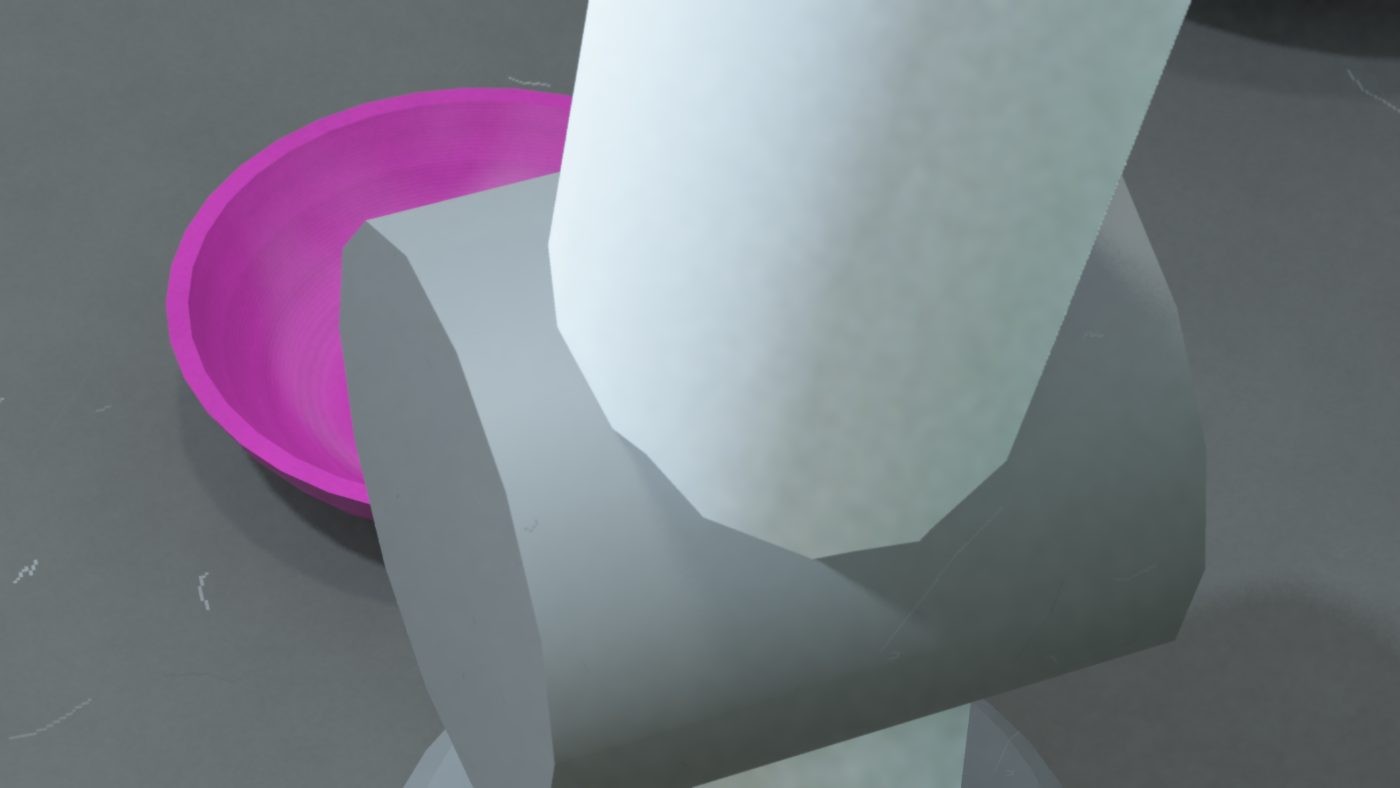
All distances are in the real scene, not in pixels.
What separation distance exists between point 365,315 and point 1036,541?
0.238 ft

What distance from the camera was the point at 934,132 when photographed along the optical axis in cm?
28.8

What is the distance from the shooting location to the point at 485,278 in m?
0.350

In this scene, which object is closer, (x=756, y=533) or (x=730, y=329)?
(x=730, y=329)

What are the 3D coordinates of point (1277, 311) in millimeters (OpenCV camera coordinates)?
(85, -12, 547)

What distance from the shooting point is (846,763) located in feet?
1.246

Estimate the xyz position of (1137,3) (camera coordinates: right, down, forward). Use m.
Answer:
(0.033, -0.030, 0.282)

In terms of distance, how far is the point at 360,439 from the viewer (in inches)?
15.56

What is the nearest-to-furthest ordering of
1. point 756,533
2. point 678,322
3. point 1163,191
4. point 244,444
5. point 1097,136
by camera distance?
point 1097,136, point 678,322, point 756,533, point 244,444, point 1163,191

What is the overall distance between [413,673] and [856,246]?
20.3 cm

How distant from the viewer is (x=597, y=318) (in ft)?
1.100

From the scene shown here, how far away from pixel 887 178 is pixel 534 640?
0.229 feet

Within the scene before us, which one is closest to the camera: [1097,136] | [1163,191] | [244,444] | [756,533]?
[1097,136]

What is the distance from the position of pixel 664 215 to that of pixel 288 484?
8.44 inches

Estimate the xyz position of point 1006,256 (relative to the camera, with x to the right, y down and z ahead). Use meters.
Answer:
(0.025, -0.011, 0.308)

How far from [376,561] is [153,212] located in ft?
0.261

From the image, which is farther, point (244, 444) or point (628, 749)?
point (244, 444)

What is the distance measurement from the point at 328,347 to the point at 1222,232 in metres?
0.136

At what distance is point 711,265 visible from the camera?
0.313 meters

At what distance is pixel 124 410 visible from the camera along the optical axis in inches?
20.74

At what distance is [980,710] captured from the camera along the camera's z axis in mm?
445

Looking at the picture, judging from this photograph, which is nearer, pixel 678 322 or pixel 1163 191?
pixel 678 322

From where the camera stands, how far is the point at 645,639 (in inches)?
13.60
